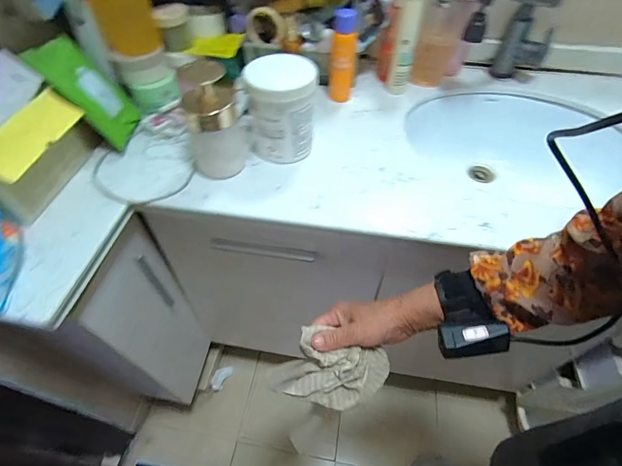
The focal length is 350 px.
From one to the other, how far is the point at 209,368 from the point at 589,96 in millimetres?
1285

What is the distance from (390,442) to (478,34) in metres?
1.110

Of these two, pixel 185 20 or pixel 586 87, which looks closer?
pixel 185 20

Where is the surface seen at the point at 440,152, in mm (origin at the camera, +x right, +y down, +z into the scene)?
(311, -193, 849)

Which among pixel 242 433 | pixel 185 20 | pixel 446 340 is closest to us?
pixel 446 340

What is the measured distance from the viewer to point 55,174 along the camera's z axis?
0.542 metres

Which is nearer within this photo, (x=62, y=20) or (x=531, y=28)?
(x=62, y=20)

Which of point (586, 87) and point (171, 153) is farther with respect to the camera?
point (586, 87)

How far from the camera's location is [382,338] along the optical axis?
41.4 cm

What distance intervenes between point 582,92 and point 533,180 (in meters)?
0.208

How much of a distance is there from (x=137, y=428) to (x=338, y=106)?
3.609 ft

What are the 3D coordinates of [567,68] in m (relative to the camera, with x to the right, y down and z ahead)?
(0.582, -0.374, 0.806)

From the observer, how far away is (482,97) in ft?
2.639

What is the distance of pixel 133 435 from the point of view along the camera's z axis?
1.097 metres

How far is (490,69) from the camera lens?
0.825 m

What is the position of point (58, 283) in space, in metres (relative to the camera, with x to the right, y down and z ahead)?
(-0.336, 0.067, 0.472)

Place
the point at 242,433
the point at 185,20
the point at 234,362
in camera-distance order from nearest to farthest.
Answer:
the point at 185,20
the point at 242,433
the point at 234,362

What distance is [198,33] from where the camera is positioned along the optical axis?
2.278ft

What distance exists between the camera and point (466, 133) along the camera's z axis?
836 millimetres

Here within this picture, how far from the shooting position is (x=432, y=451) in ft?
3.555

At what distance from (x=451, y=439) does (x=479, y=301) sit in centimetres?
95.8

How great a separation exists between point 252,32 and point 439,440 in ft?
4.071

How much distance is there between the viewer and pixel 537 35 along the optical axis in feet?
2.445
